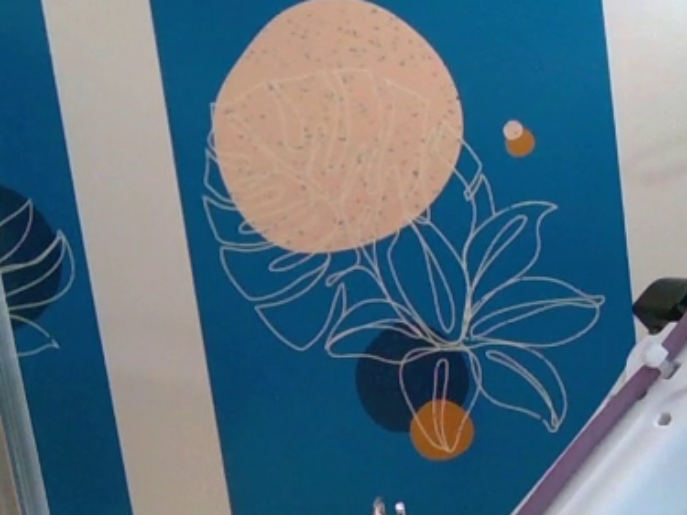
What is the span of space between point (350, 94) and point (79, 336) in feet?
1.230

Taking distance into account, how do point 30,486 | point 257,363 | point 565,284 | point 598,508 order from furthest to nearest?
1. point 30,486
2. point 257,363
3. point 565,284
4. point 598,508

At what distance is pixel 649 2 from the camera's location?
2.075 ft

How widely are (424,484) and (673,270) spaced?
0.311 m

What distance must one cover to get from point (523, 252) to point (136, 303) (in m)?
0.390

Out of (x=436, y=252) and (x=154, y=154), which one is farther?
(x=154, y=154)

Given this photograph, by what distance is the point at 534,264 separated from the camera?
66.6cm

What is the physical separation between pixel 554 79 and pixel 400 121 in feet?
0.470

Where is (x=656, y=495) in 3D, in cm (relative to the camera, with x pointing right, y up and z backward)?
(11.2, -8.5, -24.9)

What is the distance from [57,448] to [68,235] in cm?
23.0

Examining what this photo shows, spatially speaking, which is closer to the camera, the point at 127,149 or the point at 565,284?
the point at 565,284

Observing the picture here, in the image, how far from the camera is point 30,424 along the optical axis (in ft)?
2.547

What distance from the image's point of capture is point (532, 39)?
2.144 feet

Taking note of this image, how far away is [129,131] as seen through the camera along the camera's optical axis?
2.403 feet

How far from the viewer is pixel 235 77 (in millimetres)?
709

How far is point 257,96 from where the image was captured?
0.706 m

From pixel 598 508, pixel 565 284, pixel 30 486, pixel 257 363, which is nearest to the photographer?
pixel 598 508

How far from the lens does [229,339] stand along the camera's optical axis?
0.728 metres

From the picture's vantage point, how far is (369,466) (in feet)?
2.327

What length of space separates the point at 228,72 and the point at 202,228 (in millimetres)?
152

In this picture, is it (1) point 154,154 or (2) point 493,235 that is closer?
(2) point 493,235

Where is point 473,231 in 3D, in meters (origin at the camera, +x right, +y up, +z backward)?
(0.122, 0.023, -0.674)

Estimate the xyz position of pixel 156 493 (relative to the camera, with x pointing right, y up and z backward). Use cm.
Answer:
(-19.8, -25.1, -75.6)
